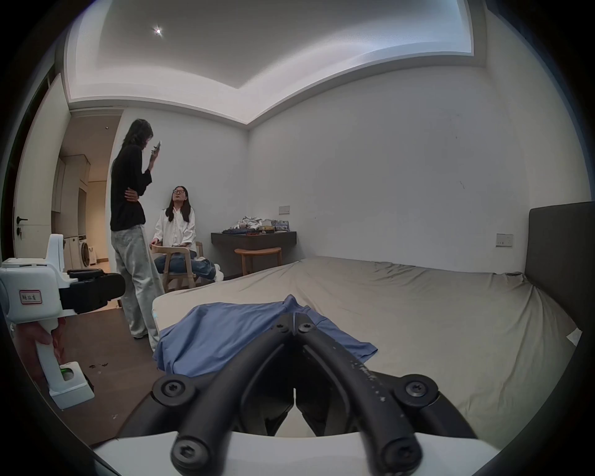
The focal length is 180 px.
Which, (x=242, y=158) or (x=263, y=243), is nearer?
(x=263, y=243)

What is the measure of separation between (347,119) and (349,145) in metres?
0.304

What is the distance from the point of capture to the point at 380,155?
129.9cm

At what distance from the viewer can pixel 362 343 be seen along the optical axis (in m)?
0.447

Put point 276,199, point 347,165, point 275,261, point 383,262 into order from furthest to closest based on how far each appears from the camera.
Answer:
1. point 276,199
2. point 275,261
3. point 347,165
4. point 383,262

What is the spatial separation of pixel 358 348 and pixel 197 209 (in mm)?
2228

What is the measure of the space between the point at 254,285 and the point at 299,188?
1.255m

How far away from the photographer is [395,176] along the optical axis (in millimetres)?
1244

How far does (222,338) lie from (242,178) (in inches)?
93.47

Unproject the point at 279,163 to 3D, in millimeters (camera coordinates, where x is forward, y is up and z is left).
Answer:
(2044, 927, 222)

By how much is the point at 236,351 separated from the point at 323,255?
141.3cm

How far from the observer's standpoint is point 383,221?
1353 mm

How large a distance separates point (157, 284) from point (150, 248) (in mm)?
569

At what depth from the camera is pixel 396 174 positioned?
4.049ft

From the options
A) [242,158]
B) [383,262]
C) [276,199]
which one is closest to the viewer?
[383,262]

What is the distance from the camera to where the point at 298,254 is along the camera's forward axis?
1.972 m

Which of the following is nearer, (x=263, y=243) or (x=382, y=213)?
(x=382, y=213)

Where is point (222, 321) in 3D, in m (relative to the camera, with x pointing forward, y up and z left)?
(0.566, -0.307, 0.278)

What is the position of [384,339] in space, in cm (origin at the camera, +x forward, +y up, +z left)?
(45.4, -32.0, -27.5)

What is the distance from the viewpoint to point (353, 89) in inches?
52.28

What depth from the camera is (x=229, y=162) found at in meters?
2.259

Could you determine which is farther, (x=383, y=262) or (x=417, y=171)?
(x=383, y=262)

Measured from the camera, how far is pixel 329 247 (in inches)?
67.49
